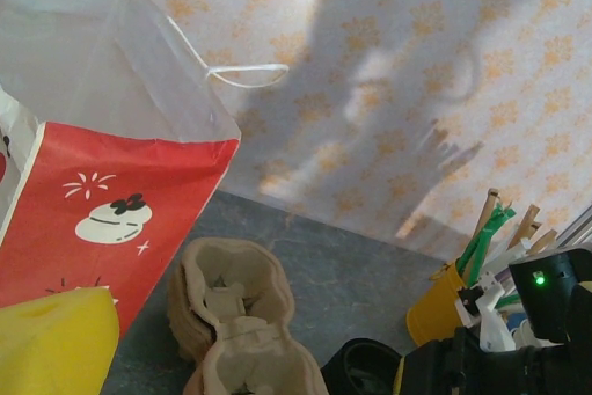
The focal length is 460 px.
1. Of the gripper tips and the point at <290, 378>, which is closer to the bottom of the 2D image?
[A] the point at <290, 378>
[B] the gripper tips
[A]
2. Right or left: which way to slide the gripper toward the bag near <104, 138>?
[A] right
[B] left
[B]
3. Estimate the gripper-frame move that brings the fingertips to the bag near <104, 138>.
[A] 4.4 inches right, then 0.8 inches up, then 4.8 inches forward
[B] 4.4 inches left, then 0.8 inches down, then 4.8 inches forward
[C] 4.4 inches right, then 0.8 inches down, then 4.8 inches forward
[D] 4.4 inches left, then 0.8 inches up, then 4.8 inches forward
[B]
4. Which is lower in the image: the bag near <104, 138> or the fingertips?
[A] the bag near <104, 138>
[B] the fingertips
[B]
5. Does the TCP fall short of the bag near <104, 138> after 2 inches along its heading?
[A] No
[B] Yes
[B]
